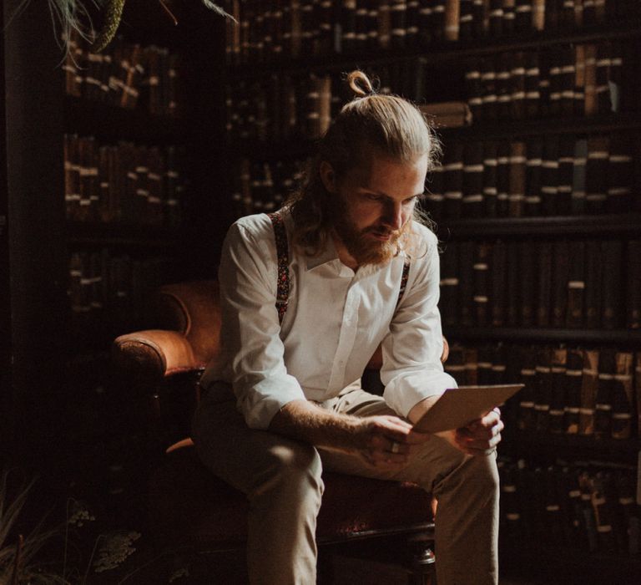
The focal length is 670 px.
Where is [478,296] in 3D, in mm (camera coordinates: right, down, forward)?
(525, 12, 2215)

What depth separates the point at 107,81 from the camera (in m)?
2.29

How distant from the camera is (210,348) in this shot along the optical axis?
1698mm

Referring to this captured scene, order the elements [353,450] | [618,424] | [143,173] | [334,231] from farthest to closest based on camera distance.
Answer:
[143,173]
[618,424]
[334,231]
[353,450]

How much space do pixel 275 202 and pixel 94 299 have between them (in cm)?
74

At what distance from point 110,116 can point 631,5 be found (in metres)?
1.70

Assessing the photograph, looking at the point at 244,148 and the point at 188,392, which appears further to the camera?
the point at 244,148

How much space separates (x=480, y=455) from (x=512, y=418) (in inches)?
40.8

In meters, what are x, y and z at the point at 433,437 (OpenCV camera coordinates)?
(0.21, 0.27, 1.24)

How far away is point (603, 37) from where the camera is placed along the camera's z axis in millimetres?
2016

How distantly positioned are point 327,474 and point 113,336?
1340 millimetres

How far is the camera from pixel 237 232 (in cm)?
131

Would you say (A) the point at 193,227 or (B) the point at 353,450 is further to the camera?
(A) the point at 193,227

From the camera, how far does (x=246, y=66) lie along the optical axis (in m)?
2.49

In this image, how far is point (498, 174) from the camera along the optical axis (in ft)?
7.19

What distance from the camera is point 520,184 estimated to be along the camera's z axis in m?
2.16

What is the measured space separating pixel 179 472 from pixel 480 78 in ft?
5.27

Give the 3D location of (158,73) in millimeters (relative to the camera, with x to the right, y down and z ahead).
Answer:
(-602, -812, 2475)

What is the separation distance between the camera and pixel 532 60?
2123mm

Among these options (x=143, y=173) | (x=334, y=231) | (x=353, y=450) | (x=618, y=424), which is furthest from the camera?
(x=143, y=173)

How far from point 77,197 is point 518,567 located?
1861 millimetres

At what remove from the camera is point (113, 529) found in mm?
2201

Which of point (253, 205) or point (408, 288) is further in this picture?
point (253, 205)
